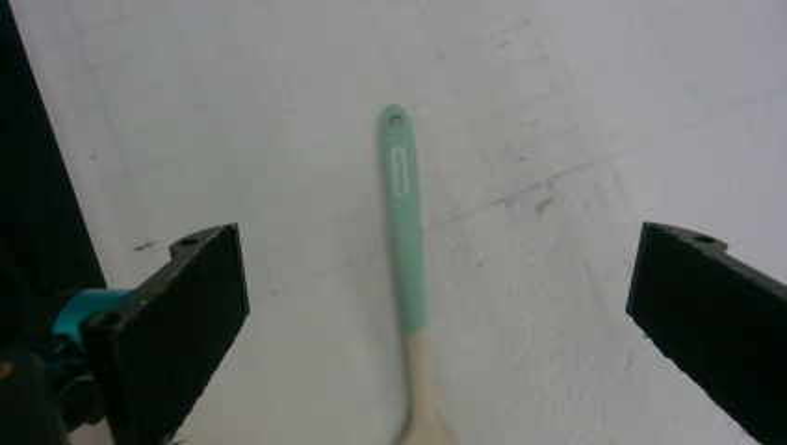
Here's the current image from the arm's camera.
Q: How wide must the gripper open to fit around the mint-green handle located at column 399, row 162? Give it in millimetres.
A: Roughly 14mm.
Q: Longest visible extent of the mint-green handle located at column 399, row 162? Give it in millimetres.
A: I make the mint-green handle located at column 399, row 162 about 109mm.
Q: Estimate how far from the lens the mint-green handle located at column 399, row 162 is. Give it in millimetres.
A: About 196mm from the camera.
